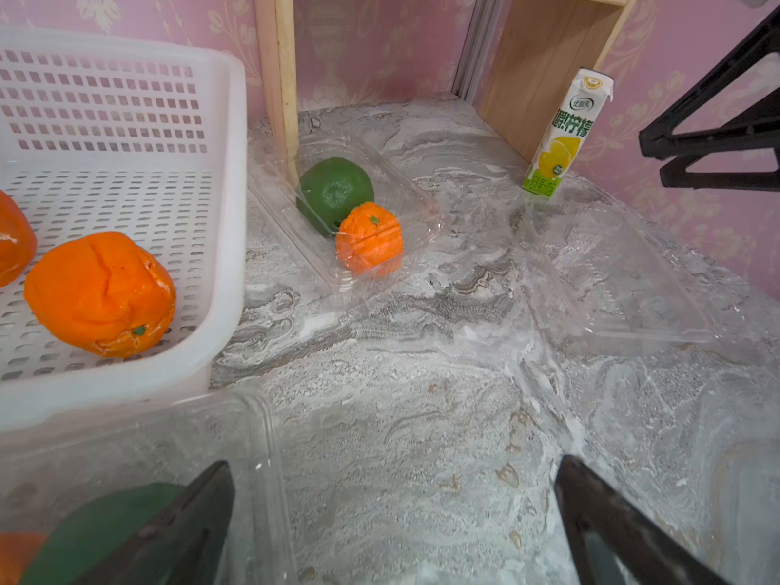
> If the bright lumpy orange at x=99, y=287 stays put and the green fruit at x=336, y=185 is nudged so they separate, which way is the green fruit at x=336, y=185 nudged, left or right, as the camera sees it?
right
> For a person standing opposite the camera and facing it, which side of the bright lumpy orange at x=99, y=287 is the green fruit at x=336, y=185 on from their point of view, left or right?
left
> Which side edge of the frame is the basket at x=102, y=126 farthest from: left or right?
right
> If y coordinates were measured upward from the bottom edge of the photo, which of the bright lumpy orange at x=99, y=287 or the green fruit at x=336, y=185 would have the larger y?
the green fruit
